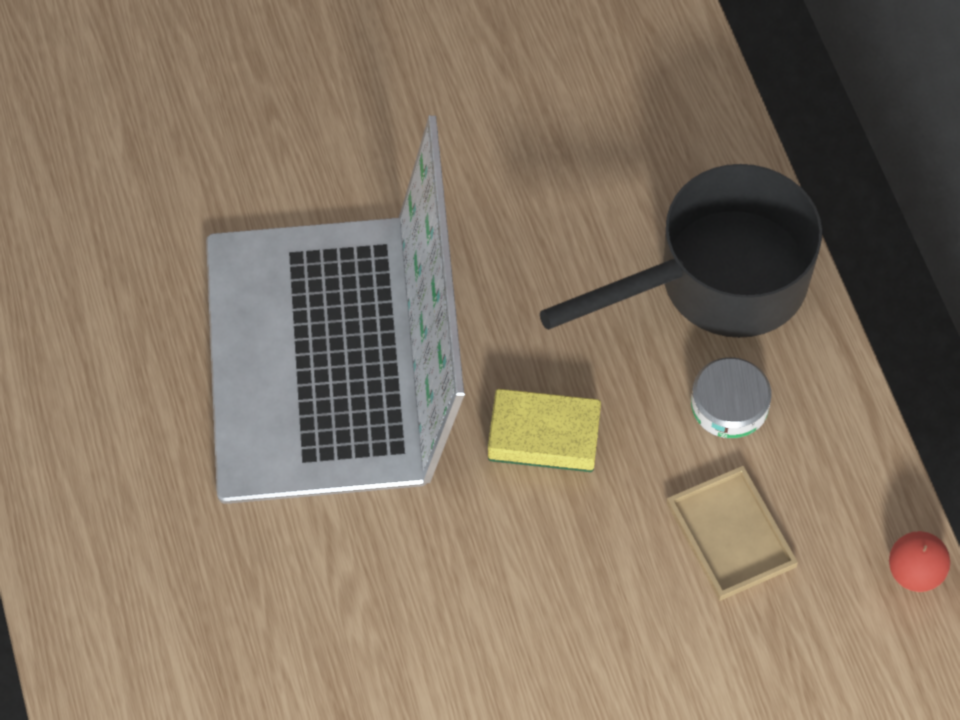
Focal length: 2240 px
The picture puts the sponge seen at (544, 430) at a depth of 2.40m.
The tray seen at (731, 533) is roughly 0.09m across.
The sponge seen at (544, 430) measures 0.08m across.
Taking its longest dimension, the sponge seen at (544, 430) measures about 0.11m.
